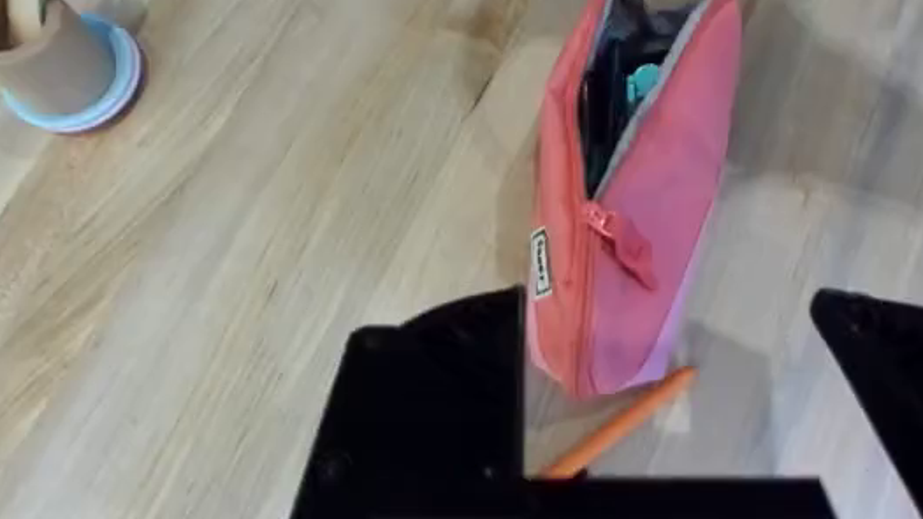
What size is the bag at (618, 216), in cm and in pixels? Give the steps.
Real size ≈ 22.2 cm
Edge pixels: (589, 395), (652, 13)
Apparent size = √((652 - 589)² + (395 - 13)²) = 387 px
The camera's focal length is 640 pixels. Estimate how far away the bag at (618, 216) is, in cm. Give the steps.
Depth = focal length · real size / apparent size = 640 · 22.2 / 387 = 36.7 cm
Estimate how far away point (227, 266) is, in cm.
38.0
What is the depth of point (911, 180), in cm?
39.4
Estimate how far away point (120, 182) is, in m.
0.39
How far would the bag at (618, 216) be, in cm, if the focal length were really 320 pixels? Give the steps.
Depth = focal length · real size / apparent size = 320 · 22.2 / 387 = 18.4 cm
